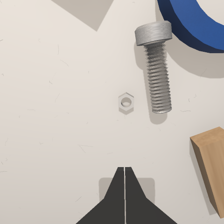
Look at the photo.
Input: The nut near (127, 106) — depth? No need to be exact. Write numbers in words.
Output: five inches
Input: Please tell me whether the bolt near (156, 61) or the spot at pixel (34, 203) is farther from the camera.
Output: the spot at pixel (34, 203)
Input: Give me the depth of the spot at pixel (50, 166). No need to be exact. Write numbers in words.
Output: six inches
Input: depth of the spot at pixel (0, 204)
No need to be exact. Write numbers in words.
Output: seven inches
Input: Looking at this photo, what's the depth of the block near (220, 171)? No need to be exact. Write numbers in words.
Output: five inches
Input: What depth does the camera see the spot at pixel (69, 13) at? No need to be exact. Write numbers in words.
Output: five inches
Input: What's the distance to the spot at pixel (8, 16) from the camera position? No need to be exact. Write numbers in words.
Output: five inches
